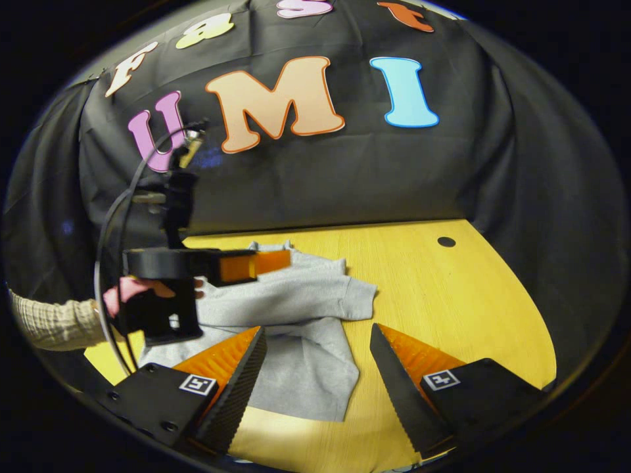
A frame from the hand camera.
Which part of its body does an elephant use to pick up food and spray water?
An elephant uses its trunk.
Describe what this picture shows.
A fisheye view shows gripper jaws above a light grey garment on a yellow table, with another hand-held gripper on the left and colourful letters on a black backdrop.
What's the spatial distance between the point at column 323, row 122 and the table seen at column 454, row 309?
~60.5 centimeters.
Depth to the sweatshirt seen at column 296, row 315, please.
~34.5 centimeters.
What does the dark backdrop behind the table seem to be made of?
The backdrop seems to be made of fabric.
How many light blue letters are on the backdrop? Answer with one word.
One
What is the distance between the camera and the point at column 386, row 115?
~48.2 centimeters.
